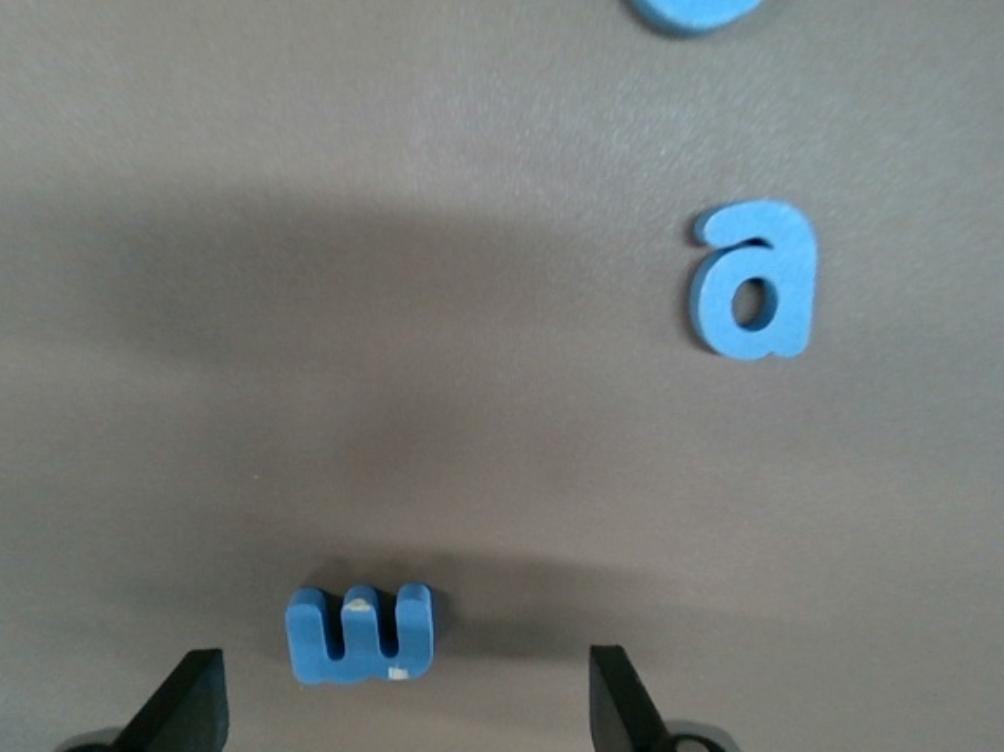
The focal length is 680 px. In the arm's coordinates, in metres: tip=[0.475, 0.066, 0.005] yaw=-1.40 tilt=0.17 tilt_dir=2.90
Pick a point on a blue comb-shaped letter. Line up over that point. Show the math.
Blue comb-shaped letter: pixel (368, 651)
Spot straight below the gripper: (409, 653)
Error right in the image ≈ -0.011 m
Error up in the image ≈ 0.001 m
Image right, in the arm's axes = (cos(yaw), sin(yaw)) = (cos(-1.40), sin(-1.40)) = (0.170, -0.985)
Image up, in the arm's axes = (-sin(yaw), cos(yaw)) = (0.985, 0.170)
Move = error right × image right + error up × image up = -0.011 × (0.170, -0.985) + 0.001 × (0.985, 0.170) = (-0.001, 0.011) m
Goal = tip + move = (0.475, 0.066) + (-0.001, 0.011) = (0.474, 0.077) m
Length of the move = √((-0.001)² + 0.011²) = 0.011 m
Lined up already (within 0.02 m)? 0.011 < 0.02, so yes
